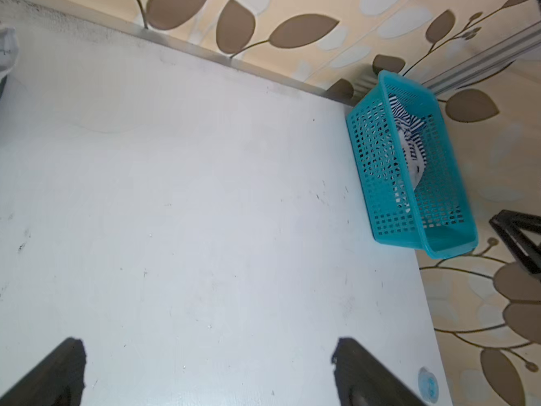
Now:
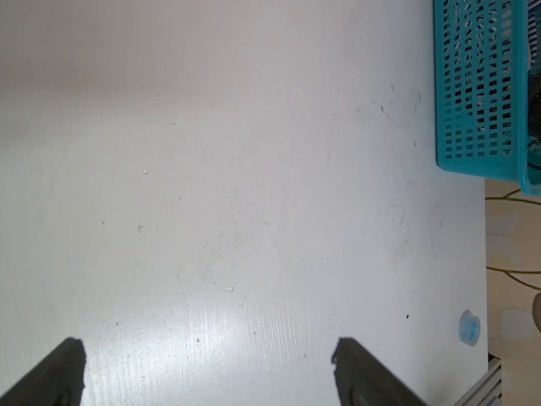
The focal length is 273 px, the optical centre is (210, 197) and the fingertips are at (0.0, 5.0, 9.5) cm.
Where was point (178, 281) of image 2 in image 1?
[170, 316]
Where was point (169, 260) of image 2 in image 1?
[164, 299]
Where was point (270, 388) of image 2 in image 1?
out of view
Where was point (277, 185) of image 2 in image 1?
[242, 249]
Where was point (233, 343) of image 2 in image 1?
[212, 373]
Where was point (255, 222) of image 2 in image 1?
[227, 275]
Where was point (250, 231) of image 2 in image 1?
[223, 281]
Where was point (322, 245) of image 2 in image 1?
[280, 297]
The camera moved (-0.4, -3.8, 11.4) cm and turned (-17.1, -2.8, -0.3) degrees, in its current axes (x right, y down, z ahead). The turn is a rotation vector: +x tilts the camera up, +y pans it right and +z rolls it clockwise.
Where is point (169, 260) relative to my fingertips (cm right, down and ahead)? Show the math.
In image 1: (164, 299)
Lens distortion: small, but non-square pixels can throw off triangulation
Depth ~ 23.6 cm
Right of the camera ~ -3.5 cm
Down from the camera ~ 5.1 cm
From the fingertips = (right, down, depth) - fingertips = (-3.5, 5.1, 23.6) - (0.0, 5.0, 9.5) = (-3.5, 0.1, 14.1) cm
Between the fingers? no
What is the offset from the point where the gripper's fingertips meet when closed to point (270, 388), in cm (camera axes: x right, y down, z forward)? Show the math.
In image 1: out of view, so can't triangulate
Depth ~ 29.1 cm
Right of the camera ~ 6.4 cm
Down from the camera ~ 19.1 cm
From the fingertips = (right, down, depth) - fingertips = (6.4, 19.1, 29.1) - (0.0, 5.0, 9.5) = (6.4, 14.1, 19.6) cm
Between the fingers? no
